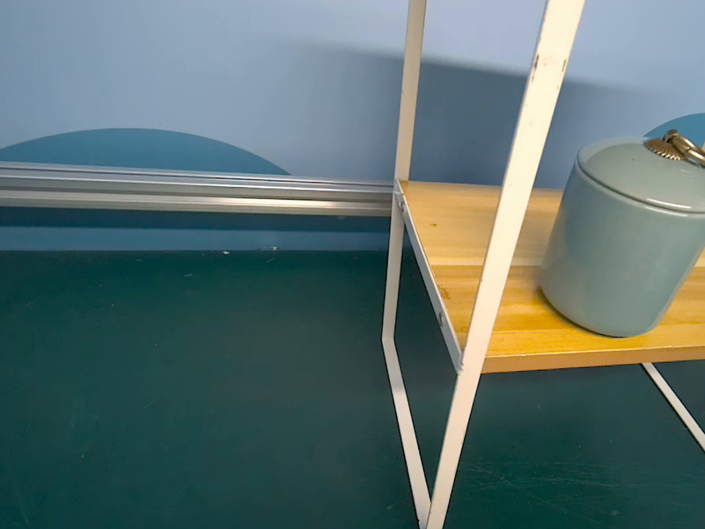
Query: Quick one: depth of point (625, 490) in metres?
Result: 0.314 m
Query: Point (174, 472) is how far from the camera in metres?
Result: 0.336 m
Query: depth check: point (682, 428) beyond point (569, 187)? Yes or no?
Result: Yes
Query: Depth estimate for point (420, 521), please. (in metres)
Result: 0.297 m
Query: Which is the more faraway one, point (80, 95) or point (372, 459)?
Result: Point (80, 95)
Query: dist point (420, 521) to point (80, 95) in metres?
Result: 0.474 m
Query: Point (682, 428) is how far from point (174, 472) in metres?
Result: 0.429 m
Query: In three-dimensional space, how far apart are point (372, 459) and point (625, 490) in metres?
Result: 0.205 m
